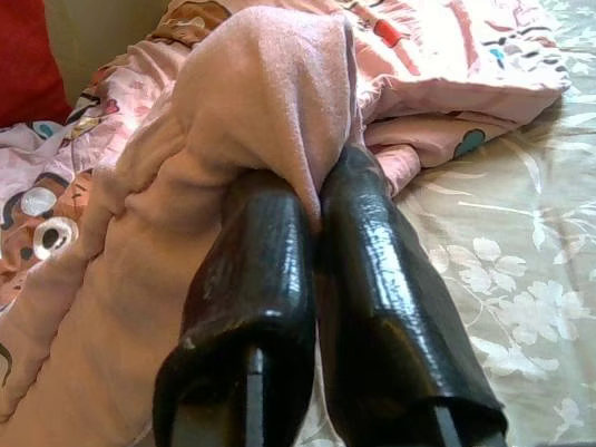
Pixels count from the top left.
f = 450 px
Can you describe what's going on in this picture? Two black gripper fingers are holding or touching a fold of a pink cartoon-print blanket that lies on a pale floral sheet.
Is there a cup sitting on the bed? No, there isn't.
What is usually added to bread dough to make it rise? Yeast.
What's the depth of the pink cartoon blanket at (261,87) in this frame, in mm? 74 mm.
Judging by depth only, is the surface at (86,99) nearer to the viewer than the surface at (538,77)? No.
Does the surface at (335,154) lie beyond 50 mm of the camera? Yes.
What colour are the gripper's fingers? Shiny black.
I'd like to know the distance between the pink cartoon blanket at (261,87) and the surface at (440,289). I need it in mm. 44 mm.
